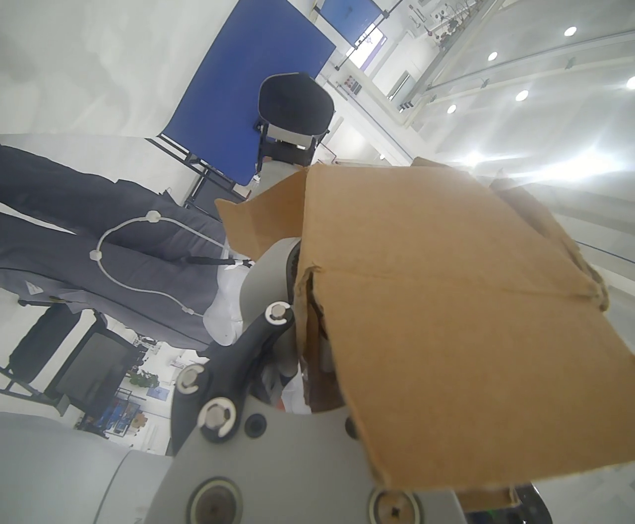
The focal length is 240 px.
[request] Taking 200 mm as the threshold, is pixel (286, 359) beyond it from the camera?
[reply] No
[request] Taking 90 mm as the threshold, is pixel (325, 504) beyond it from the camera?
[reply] No
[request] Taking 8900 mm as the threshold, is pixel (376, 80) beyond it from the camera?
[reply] No
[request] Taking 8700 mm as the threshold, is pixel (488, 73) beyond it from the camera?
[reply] No
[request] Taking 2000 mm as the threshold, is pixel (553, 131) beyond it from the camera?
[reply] Yes
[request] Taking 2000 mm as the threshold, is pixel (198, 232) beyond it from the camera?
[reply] No
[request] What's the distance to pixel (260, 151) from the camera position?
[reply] 215 mm
